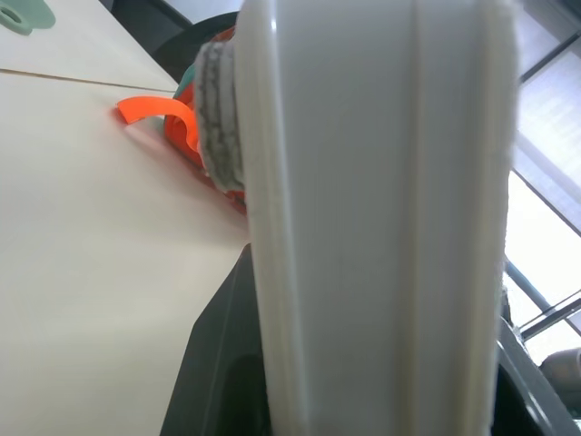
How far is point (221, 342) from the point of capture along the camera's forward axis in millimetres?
61

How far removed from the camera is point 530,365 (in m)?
0.069

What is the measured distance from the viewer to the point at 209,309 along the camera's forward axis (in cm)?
6.8
